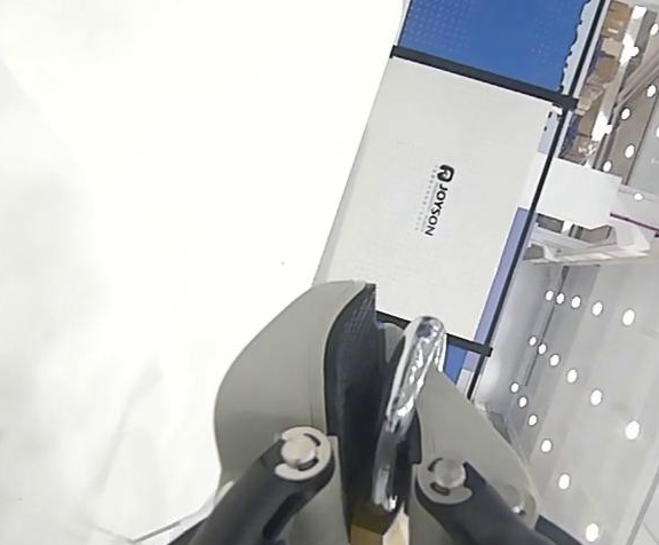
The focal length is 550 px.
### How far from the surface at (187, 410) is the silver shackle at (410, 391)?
about 13.7 in

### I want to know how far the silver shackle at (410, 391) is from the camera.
about 4.5 in

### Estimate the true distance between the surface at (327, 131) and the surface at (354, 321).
about 16.9 in

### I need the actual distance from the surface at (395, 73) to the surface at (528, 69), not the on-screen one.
about 26.2 in

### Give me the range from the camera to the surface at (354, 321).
about 4.7 in

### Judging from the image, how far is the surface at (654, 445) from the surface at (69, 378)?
about 249.1 in

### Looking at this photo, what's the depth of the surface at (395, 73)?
about 115.0 in

